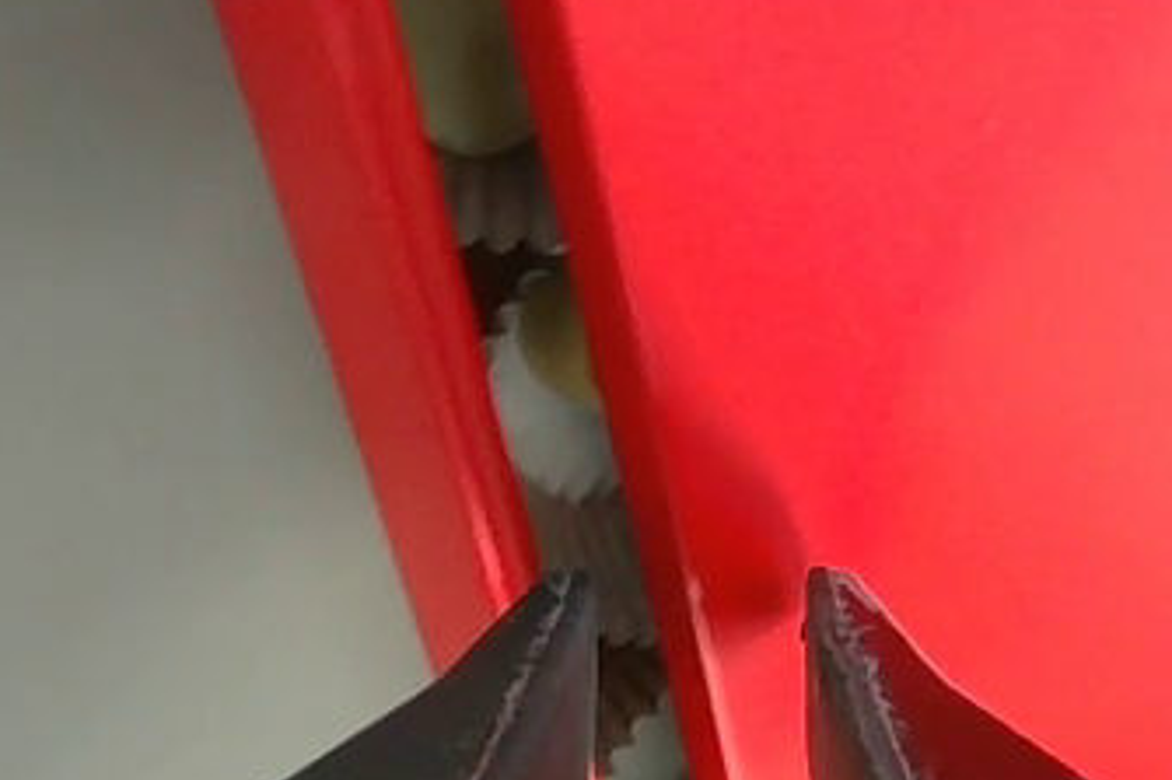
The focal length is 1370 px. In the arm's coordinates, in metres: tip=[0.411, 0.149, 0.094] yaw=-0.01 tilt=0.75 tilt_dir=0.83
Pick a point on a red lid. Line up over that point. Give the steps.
Red lid: pixel (1152, 61)
Going straight down, the gripper lands at: (694, 604)
Offset right in the image ≈ 0.064 m
Offset up in the image ≈ 0.055 m
Image right, in the arm's axes = (cos(yaw), sin(yaw)) = (cos(-0.01), sin(-0.01)) = (1.000, -0.010)
Image up, in the arm's axes = (-sin(yaw), cos(yaw)) = (0.010, 1.000)
Move = offset right * image right + offset up * image up = 0.064 * (1.000, -0.010) + 0.055 * (0.010, 1.000) = (0.065, 0.054) m
Goal = tip + move = (0.411, 0.149) + (0.065, 0.054) = (0.476, 0.203) m
Distance to move = sqrt(0.065^2 + 0.054^2) = 0.085 m
Lined up before the move (within 0.02 m)? 0.085 >= 0.02, so no
